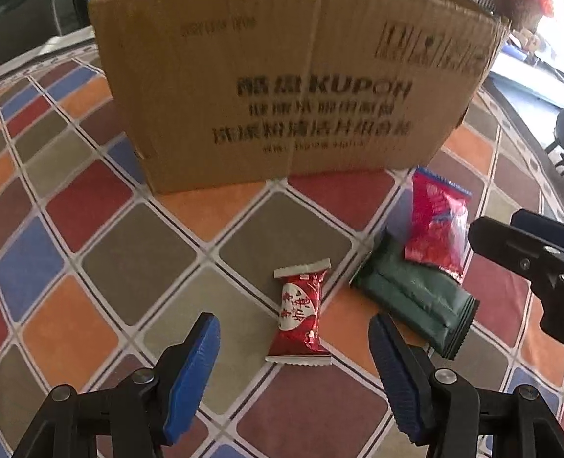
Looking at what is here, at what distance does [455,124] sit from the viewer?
0.190 meters

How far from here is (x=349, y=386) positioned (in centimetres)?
15.4

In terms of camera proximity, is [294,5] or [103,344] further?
[103,344]

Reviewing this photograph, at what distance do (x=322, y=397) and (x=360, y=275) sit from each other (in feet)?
0.253

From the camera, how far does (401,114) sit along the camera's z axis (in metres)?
0.177

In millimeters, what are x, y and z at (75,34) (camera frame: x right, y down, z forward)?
(-425, -401, 408)

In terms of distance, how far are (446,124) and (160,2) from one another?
0.650 ft

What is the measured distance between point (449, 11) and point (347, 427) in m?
0.234

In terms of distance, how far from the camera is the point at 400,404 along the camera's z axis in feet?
0.238

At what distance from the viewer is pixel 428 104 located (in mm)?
170

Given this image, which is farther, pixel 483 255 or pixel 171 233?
pixel 171 233

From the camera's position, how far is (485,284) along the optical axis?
0.191 m

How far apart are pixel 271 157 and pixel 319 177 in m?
0.048

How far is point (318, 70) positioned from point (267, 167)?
0.269 ft

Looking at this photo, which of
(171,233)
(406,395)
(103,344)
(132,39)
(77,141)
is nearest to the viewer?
(406,395)

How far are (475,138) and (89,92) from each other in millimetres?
457

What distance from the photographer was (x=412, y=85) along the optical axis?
0.154 meters

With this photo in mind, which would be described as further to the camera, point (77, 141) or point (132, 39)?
point (77, 141)

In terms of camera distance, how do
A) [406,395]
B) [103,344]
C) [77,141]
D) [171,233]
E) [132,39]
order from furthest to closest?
[77,141], [171,233], [103,344], [132,39], [406,395]

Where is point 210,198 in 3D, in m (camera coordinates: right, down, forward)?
(-0.052, -0.022, 0.212)

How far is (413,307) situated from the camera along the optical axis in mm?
170

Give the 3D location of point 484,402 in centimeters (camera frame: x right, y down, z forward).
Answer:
(5.6, 4.8, 5.9)

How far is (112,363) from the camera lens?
0.150 metres
